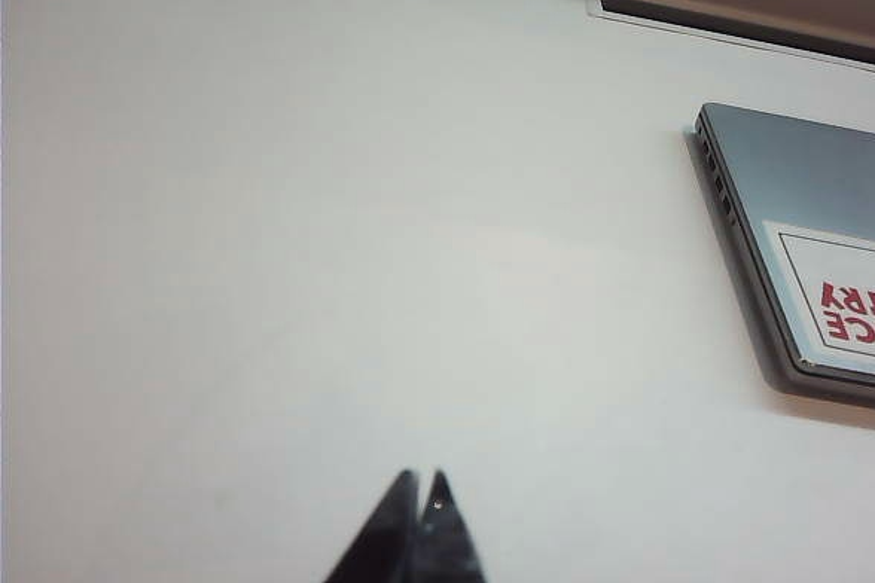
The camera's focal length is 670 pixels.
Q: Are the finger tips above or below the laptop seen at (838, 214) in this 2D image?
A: Below.
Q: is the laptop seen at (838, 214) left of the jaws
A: No.
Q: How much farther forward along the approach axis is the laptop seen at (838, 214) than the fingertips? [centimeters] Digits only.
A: 26.5
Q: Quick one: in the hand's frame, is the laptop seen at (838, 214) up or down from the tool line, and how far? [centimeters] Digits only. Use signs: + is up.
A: -9.4
